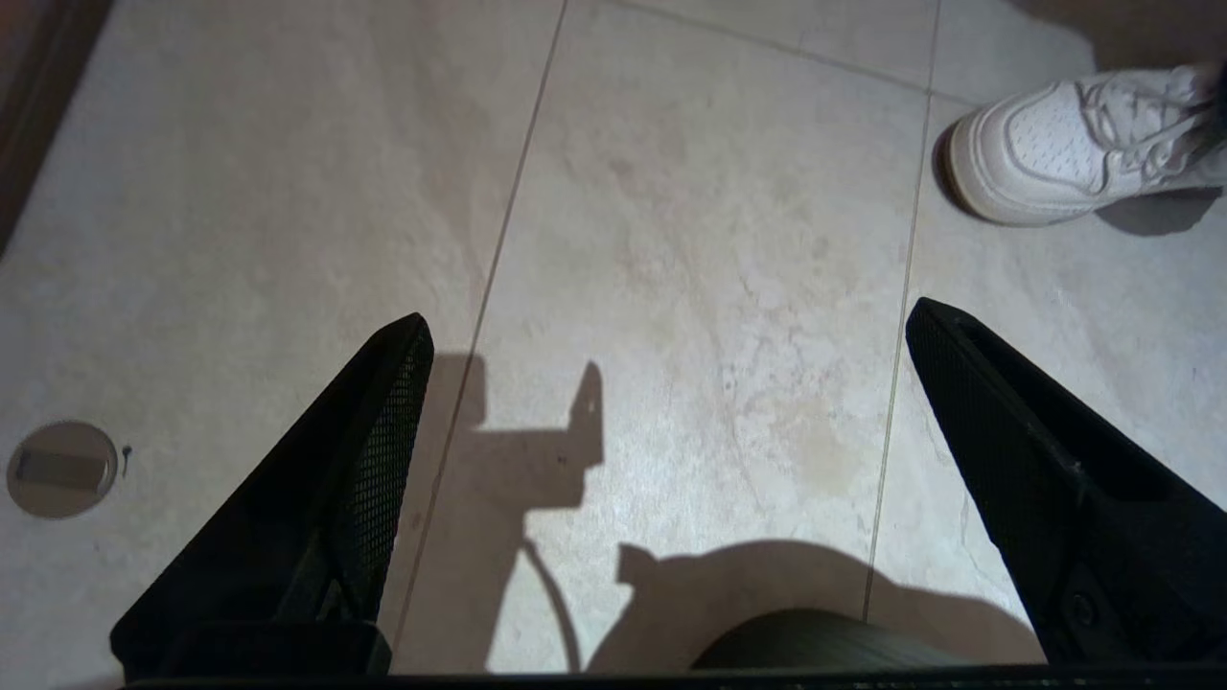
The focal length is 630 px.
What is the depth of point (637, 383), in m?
0.438
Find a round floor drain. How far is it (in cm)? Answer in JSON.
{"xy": [61, 463], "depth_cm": 38.2}
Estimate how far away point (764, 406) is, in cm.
44.7
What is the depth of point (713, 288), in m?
0.458
